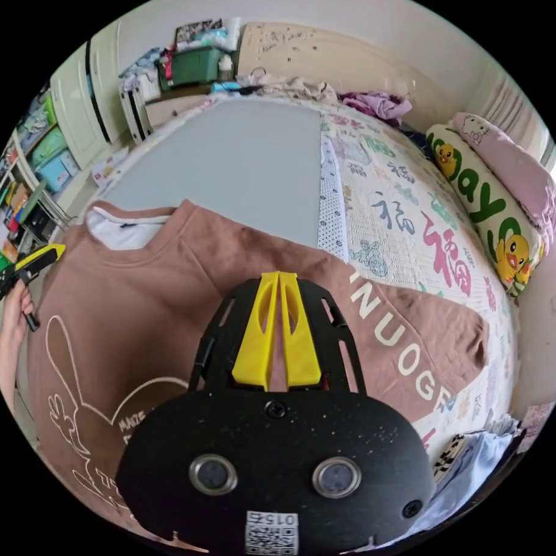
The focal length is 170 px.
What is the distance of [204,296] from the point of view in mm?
176

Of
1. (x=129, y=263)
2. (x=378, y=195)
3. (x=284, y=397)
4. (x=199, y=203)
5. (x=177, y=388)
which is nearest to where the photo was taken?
(x=284, y=397)

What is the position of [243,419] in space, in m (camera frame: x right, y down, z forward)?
(-0.010, 0.043, 0.041)

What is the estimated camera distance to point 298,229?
0.240m

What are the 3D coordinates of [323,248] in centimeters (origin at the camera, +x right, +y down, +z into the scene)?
(6.4, -4.2, 23.3)

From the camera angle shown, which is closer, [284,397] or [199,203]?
[284,397]

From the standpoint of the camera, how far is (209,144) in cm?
31.3

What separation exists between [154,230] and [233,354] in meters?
0.224

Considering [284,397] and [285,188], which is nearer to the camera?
[284,397]

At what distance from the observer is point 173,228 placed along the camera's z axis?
0.622 ft

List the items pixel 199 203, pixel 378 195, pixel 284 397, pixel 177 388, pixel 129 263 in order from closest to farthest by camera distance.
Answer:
pixel 284 397
pixel 177 388
pixel 129 263
pixel 199 203
pixel 378 195

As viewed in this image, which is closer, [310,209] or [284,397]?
[284,397]

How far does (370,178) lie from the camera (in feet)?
1.135

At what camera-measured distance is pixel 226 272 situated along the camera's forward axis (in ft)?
0.618

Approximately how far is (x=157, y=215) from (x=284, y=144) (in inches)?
12.82

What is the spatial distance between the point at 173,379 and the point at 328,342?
0.157 meters

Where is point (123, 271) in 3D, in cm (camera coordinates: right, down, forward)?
(-20.4, -0.8, 17.1)

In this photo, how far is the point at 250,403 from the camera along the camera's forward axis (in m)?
0.045

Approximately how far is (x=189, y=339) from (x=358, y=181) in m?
0.430

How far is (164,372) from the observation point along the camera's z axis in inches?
5.50

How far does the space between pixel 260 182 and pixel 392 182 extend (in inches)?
14.33

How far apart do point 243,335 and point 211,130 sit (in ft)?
1.783

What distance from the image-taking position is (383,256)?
0.250 meters
